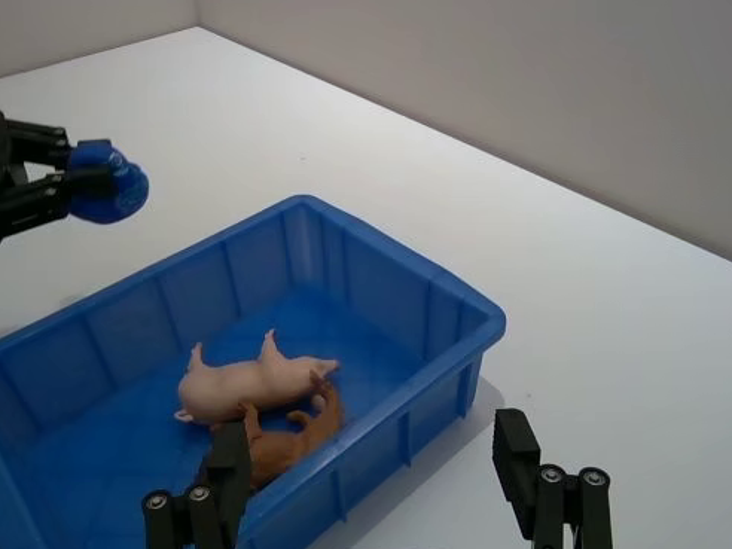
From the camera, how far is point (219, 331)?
39.9 cm from the camera.
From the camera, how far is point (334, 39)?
69.3 cm from the camera.
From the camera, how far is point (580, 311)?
41.5 cm from the camera.
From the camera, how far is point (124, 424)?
34.4 cm from the camera.
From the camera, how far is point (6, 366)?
30.3 cm from the camera.
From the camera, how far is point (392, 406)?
26.8 cm from the camera.
